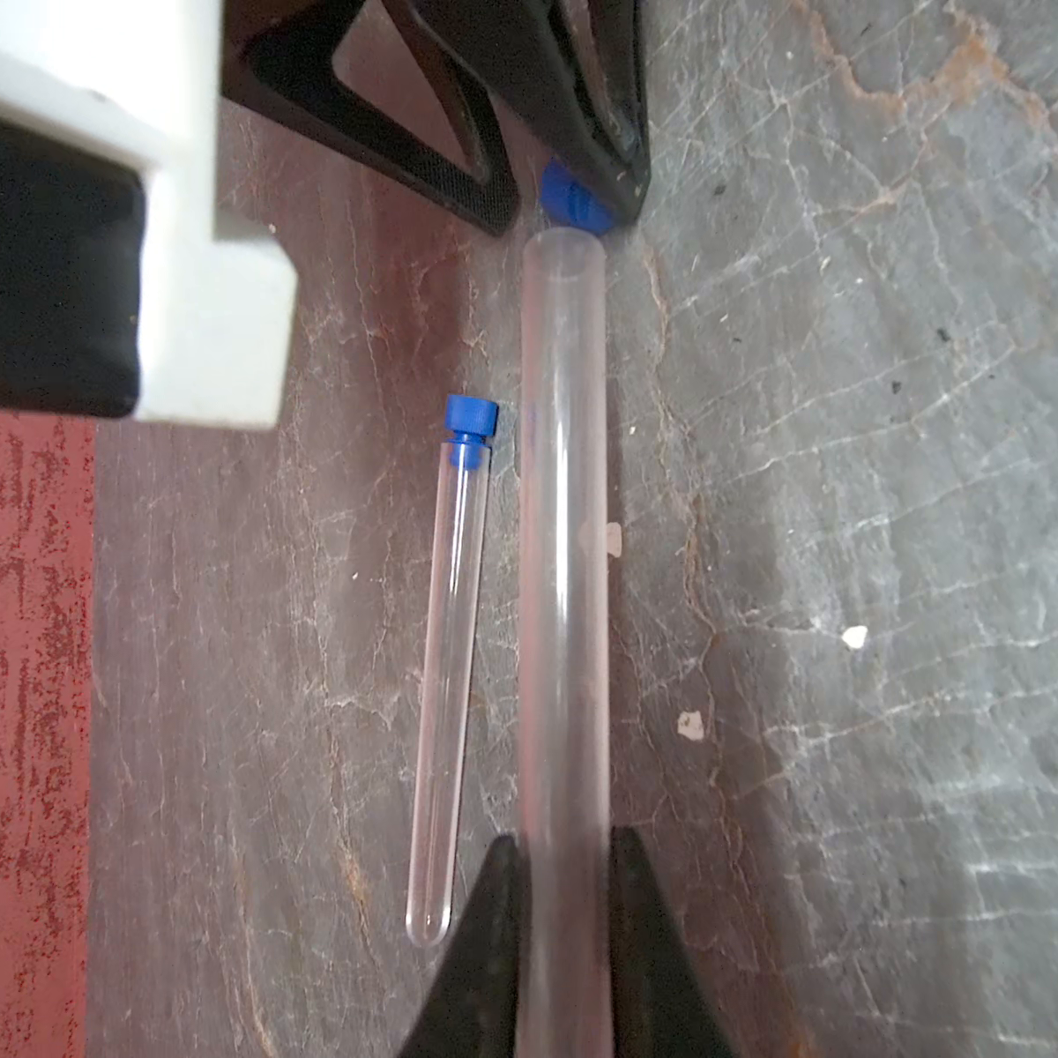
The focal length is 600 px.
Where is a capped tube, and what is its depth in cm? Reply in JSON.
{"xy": [449, 685], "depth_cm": 19.7}
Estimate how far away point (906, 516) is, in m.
0.12
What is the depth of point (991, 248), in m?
0.11
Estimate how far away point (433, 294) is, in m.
0.21
